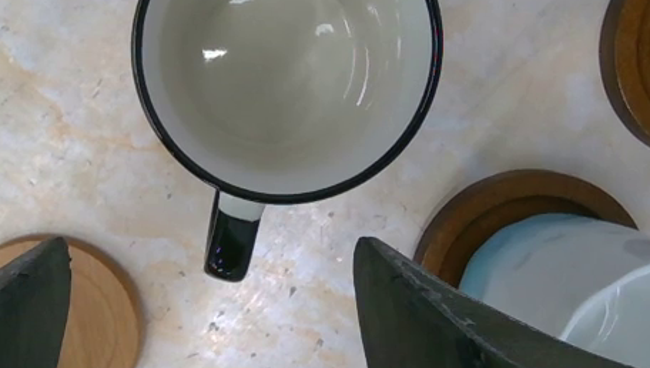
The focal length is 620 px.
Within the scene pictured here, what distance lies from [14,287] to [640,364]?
273 mm

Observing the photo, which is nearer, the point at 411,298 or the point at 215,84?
the point at 411,298

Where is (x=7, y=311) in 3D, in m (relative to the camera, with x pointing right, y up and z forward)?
(-0.053, -0.022, 0.097)

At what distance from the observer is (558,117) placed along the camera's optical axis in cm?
30.3

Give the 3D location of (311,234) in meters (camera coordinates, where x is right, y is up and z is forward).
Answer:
(-0.007, -0.024, 0.293)

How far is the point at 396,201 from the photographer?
298mm

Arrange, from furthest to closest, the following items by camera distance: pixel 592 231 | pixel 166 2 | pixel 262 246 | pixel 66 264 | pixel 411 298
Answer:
pixel 262 246 > pixel 592 231 > pixel 166 2 > pixel 66 264 > pixel 411 298

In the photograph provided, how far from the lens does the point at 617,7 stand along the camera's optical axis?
0.958 feet

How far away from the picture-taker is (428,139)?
294 millimetres

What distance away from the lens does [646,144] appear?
311mm

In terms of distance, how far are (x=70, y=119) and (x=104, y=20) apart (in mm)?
47

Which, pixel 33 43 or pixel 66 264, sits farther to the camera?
pixel 33 43

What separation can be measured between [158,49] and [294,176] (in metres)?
0.055

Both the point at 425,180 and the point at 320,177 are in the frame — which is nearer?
the point at 320,177

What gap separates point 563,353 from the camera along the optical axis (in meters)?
0.088

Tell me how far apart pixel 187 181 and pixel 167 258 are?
38 mm

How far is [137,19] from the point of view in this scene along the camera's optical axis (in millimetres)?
165

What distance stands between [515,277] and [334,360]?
0.328ft

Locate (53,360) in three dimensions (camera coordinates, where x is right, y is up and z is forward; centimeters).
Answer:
(-5.8, -3.8, 12.6)

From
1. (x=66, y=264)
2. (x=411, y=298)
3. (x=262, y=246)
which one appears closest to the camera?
(x=411, y=298)

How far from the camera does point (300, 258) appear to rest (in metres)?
0.294

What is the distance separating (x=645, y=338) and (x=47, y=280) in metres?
0.259

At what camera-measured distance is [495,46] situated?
293 millimetres
